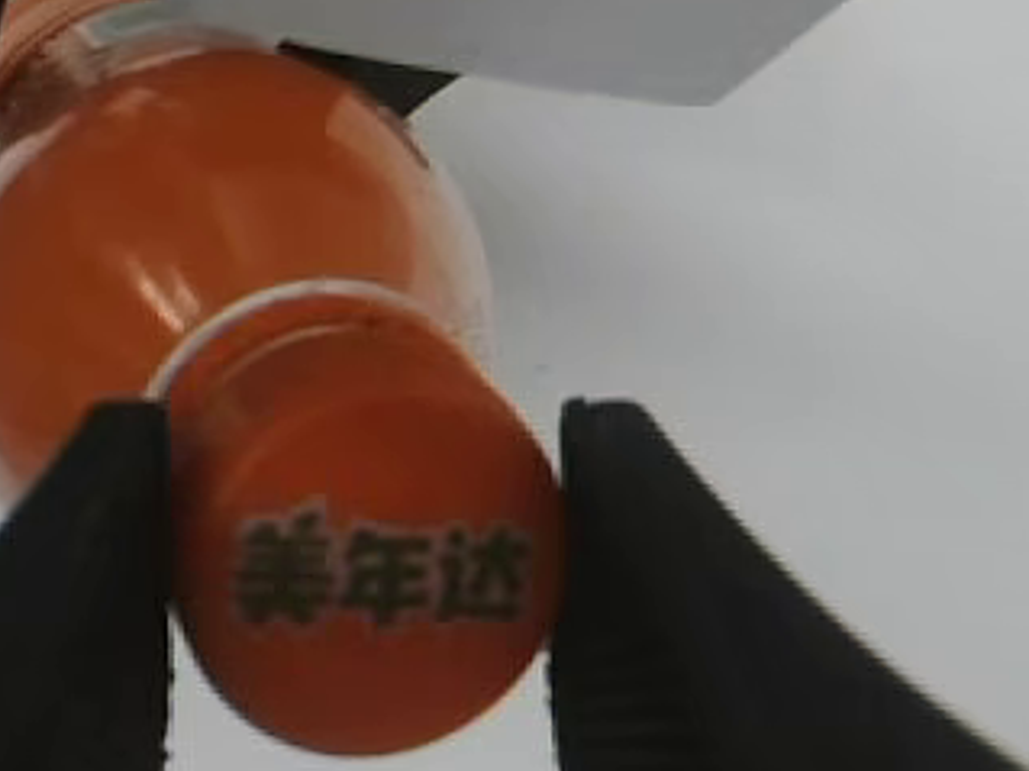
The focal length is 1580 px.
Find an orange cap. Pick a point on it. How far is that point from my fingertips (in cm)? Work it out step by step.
Where the fingertips would meet: at (369, 534), depth ≈ 12.1 cm
Orange cap: at (366, 501), depth ≈ 10.9 cm
Ahead = object depth − fingertip depth = 10.9 − 12.1 = -1.2 cm
Right of the fingertips ≈ 0.0 cm
Down from the fingertips ≈ -0.5 cm
Distance = √(ahead² + right² + down²) = √((-1.2)² + 0.0² + (-0.5)²) = 1.3 cm
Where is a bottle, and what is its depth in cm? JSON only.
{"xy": [188, 220], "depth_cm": 15.5}
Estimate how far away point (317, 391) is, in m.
0.111
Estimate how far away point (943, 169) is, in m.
0.403
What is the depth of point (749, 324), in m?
0.395
